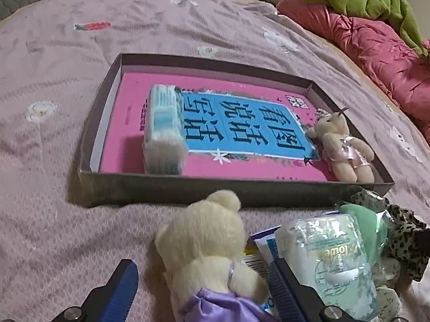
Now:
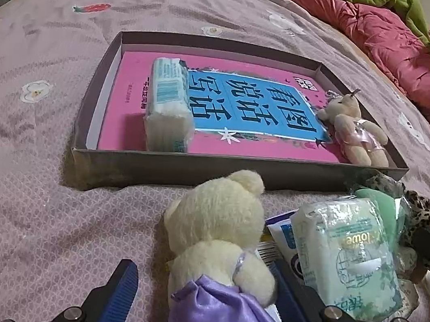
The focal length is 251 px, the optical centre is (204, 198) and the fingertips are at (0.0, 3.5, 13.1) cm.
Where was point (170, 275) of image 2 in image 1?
[172, 292]
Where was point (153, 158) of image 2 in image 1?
[151, 180]
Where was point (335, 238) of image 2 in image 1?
[314, 251]
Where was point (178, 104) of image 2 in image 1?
[172, 133]
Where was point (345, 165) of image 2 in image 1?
[330, 183]
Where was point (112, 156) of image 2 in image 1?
[114, 177]
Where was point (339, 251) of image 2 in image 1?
[317, 263]
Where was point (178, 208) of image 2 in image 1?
[168, 232]
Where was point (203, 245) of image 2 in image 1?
[196, 262]
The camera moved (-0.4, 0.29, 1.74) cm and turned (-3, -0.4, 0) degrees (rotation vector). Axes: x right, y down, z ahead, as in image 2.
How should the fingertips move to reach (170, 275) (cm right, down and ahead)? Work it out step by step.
Same point in image 1: (172, 292)
Lens distortion: small
Corrected for the turn = (172, 292) rotated by (3, 0.4, 0) degrees = (174, 277)
Shift in x = 174 − 170 = 4 px, too small to triangulate
Depth ≈ 11.3 cm
Right of the camera ≈ -1.6 cm
Down from the camera ≈ 3.6 cm
From the fingertips = (right, down, depth) − fingertips = (-1.6, 3.6, 11.3) − (0.0, 3.5, 13.1) = (-1.6, 0.1, -1.8) cm
Between the fingers? yes
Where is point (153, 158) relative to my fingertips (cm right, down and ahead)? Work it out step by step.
Same point in image 1: (151, 180)
Lens distortion: small
Corrected for the turn = (151, 180) rotated by (3, 0.4, 0) degrees = (153, 167)
Shift in y = 167 − 158 = 9 px, too small to triangulate
Depth ≈ 13.9 cm
Right of the camera = (x − centre x) × depth / focal length = (153 − 204) × 13.9 / 251 = -2.8 cm
Down from the camera = (y − centre y) × depth / focal length = (158 − 198) × 13.9 / 251 = -2.2 cm
From the fingertips = (right, down, depth) − fingertips = (-2.8, -2.2, 13.9) − (0.0, 3.5, 13.1) = (-2.8, -5.7, 0.8) cm
Between the fingers? no
